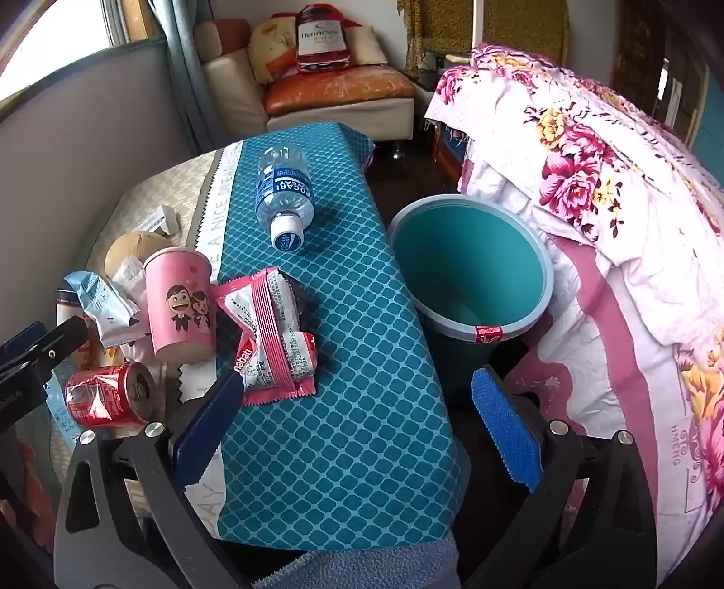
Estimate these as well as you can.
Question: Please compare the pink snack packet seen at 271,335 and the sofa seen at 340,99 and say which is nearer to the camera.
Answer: The pink snack packet is closest.

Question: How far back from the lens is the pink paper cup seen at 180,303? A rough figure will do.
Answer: Looks like 19cm.

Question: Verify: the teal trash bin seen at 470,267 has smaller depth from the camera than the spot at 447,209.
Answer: no

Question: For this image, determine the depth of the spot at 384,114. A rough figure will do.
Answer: I'd say 100cm.

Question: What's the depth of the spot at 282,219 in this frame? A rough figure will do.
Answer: The spot at 282,219 sits about 24cm away.

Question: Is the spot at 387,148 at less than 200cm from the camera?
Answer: yes

